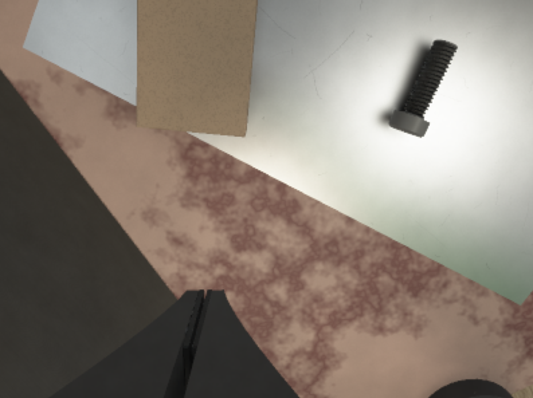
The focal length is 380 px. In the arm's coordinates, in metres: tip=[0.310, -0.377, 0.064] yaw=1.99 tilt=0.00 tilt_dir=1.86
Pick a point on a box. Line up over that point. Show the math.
Box: pixel (196, 32)
Where the gripper would land: (234, 189)
Error right in the picture: about -0.017 m
Error up in the picture: about 0.103 m
Picture right, in the arm's axes = (cos(yaw), sin(yaw)) = (cos(1.99), sin(1.99)) = (-0.407, 0.913)
Picture up, in the arm's axes = (-sin(yaw), cos(yaw)) = (-0.913, -0.407)
Move = error right * picture right + error up * picture up = -0.017 * (-0.407, 0.913) + 0.103 * (-0.913, -0.407) = (-0.087, -0.057) m
Target = tip + move = (0.310, -0.377) + (-0.087, -0.057) = (0.223, -0.434) m
Length of the move = sqrt((-0.087)^2 + (-0.057)^2) = 0.104 m
Lined up before the move (within 0.02 m)? 0.104 >= 0.02, so no
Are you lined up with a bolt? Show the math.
Bolt: pixel (424, 90)
Where the gripper would land: (234, 189)
Error right in the picture: about 0.125 m
Error up in the picture: about 0.071 m
Picture right, in the arm's axes = (cos(yaw), sin(yaw)) = (cos(1.99), sin(1.99)) = (-0.407, 0.913)
Picture up, in the arm's axes = (-sin(yaw), cos(yaw)) = (-0.913, -0.407)
Move = error right * picture right + error up * picture up = 0.125 * (-0.407, 0.913) + 0.071 * (-0.913, -0.407) = (-0.116, 0.085) m
Target = tip + move = (0.310, -0.377) + (-0.116, 0.085) = (0.194, -0.292) m
Length of the move = sqrt((-0.116)^2 + 0.085^2) = 0.144 m
Lined up (within 0.02 m)? 0.144 >= 0.02, so no
